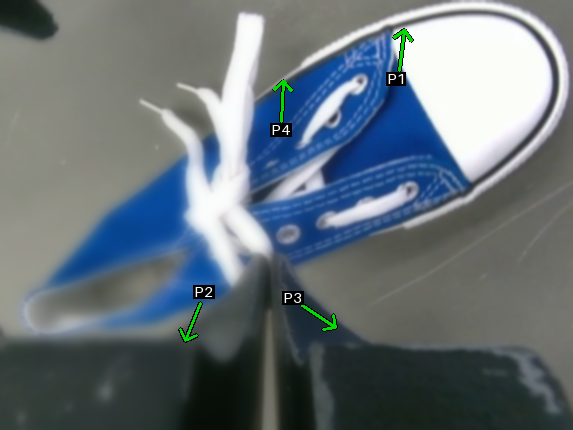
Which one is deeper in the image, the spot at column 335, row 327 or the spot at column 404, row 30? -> In terms of distance to the camera, between the spot at column 404, row 30 and the spot at column 335, row 327 the larger belongs to the spot at column 404, row 30.
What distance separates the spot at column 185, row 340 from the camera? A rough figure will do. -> The distance from the camera to the spot at column 185, row 340 is 3cm.
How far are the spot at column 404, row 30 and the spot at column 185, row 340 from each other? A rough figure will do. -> The straight-line distance between the spot at column 404, row 30 and the spot at column 185, row 340 is 16cm.
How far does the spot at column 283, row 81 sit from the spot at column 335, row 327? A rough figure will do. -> The distance separating the spot at column 335, row 327 and the spot at column 283, row 81 is roughly 14cm.
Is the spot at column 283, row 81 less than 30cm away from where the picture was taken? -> Yes
